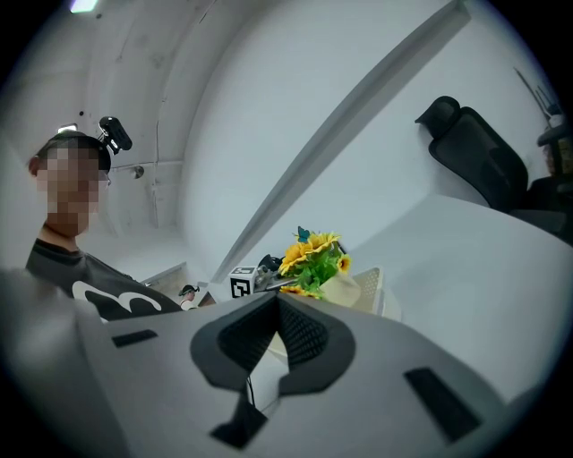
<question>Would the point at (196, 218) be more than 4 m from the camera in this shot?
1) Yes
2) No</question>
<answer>2</answer>
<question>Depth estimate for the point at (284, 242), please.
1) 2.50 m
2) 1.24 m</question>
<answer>2</answer>
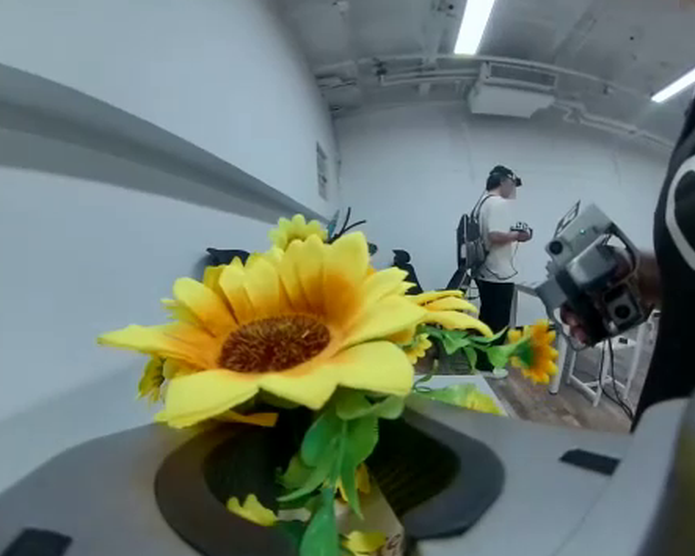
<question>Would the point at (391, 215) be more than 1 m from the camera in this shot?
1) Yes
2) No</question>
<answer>1</answer>
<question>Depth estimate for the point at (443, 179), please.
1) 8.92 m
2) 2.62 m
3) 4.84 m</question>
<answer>2</answer>
